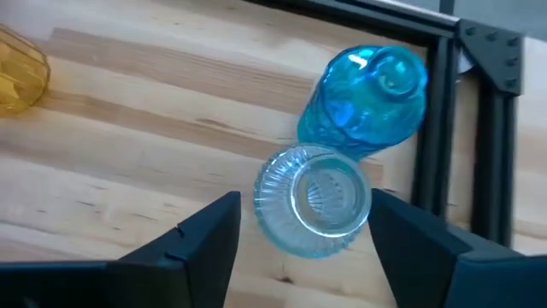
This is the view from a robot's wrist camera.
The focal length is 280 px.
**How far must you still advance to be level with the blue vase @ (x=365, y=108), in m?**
~0.055 metres

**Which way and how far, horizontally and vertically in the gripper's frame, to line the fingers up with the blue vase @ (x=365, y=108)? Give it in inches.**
1.4 inches right, 1.0 inches up

